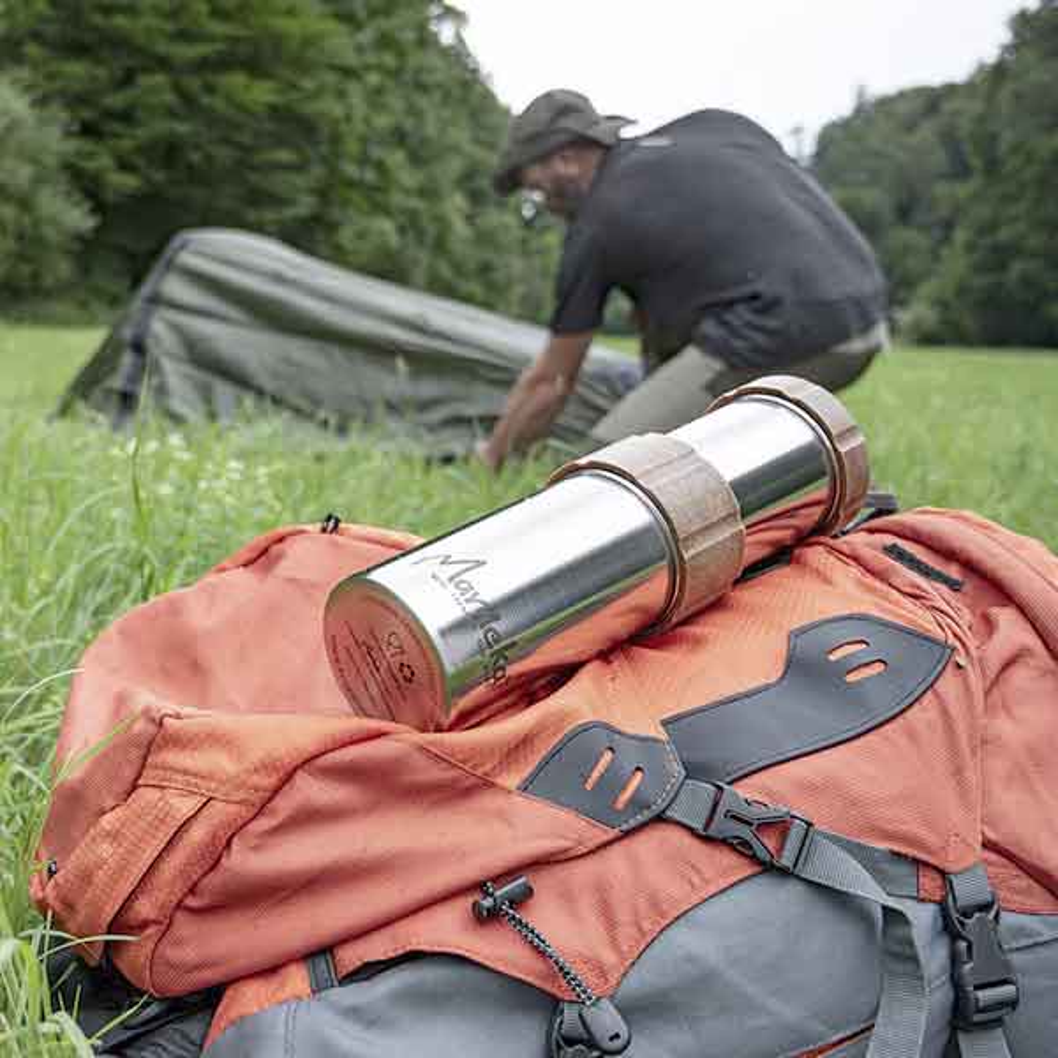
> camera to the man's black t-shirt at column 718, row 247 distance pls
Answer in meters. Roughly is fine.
It's 3.79 m away.
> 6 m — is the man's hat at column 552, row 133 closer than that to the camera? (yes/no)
yes
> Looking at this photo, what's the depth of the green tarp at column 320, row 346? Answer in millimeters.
Maybe 4921 mm.
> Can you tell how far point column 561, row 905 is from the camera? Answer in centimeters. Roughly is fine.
Approximately 196 cm.
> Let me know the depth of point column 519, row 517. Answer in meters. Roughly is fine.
Close to 2.11 m.
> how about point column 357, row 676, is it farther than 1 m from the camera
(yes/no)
yes
